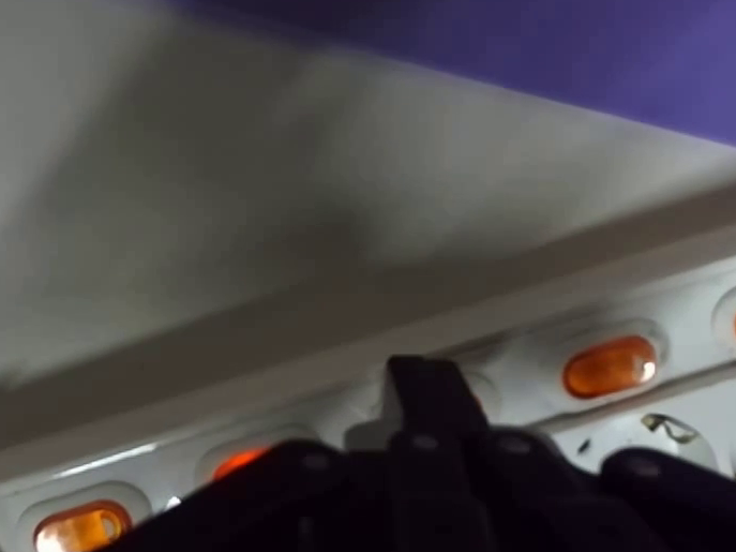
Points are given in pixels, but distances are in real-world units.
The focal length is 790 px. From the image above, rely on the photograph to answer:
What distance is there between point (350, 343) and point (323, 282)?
19 millimetres

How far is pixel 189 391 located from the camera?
0.665ft

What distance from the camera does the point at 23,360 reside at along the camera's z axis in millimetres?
196

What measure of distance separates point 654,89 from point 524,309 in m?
0.076

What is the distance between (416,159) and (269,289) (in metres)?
0.051

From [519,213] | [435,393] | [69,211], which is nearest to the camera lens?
[435,393]

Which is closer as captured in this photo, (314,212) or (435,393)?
(435,393)

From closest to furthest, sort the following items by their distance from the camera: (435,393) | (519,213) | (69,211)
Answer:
1. (435,393)
2. (69,211)
3. (519,213)

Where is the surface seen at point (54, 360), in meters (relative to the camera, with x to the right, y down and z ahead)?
(-0.082, 0.022, 0.198)

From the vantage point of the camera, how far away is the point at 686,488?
11.9 centimetres

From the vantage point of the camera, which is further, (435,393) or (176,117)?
(176,117)

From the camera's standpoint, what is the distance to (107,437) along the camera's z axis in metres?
0.175

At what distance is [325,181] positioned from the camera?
0.206 m

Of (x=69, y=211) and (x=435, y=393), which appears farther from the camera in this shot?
(x=69, y=211)

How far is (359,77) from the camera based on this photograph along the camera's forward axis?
8.05 inches

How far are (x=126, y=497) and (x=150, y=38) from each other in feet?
0.364

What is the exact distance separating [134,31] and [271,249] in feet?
0.208

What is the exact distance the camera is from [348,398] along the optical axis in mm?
175

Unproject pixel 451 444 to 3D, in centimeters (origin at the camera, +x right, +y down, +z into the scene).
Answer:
(1.3, 2.8, 12.9)

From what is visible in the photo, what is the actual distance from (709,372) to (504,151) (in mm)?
74

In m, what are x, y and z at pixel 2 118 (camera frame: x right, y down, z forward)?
(-0.090, -0.039, 0.188)

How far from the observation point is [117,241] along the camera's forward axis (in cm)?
19.7

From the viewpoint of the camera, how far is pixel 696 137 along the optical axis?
0.224m
